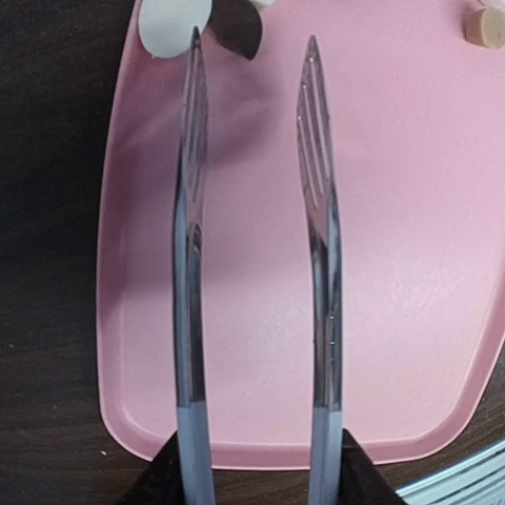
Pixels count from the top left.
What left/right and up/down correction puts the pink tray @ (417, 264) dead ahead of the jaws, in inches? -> right: 3.1 in; up: 0.7 in
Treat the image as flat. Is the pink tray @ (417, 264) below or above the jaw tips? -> above
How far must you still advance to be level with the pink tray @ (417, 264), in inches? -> about 3.5 in
